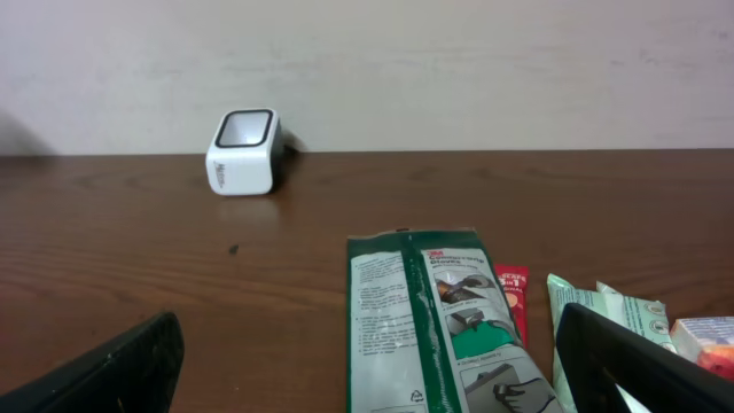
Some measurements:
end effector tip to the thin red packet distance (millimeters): 282
